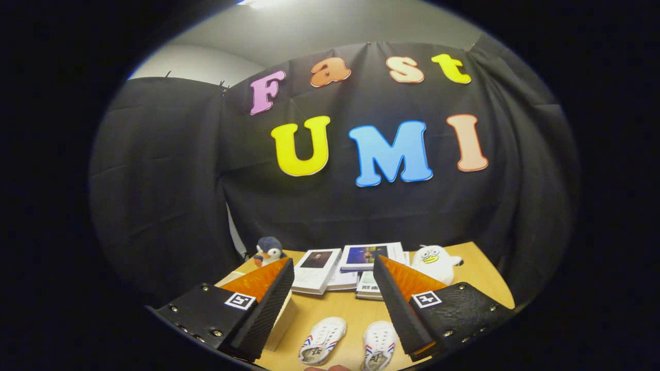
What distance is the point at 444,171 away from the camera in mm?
630

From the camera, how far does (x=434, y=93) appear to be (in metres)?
0.552

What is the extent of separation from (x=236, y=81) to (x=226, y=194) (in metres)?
1.266

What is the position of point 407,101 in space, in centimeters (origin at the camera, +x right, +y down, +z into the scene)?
(32.3, -46.9, 61.3)

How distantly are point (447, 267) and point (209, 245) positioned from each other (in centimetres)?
128.8

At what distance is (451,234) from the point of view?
0.667 m

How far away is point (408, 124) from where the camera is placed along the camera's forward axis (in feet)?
2.093

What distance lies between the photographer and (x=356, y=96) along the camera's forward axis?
68.2 cm

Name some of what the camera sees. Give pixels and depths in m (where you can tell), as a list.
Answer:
- wooden table (485,281)
- small blue penguin toy (268,250): 0.567 m
- white duck-like plush toy (436,262): 0.390 m
- pale box (281,324)
- black cloth wall (170,206)

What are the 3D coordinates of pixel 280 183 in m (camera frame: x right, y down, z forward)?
(-0.308, -0.058, 0.908)

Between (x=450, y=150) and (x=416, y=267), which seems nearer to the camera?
(x=416, y=267)

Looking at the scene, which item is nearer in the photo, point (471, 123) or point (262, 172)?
point (471, 123)

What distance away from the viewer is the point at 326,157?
79.6 cm

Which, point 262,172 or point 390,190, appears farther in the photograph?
point 262,172

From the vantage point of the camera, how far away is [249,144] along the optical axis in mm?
936

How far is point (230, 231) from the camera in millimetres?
1076

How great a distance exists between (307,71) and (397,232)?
3.721 ft

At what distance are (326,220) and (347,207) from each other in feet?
0.475
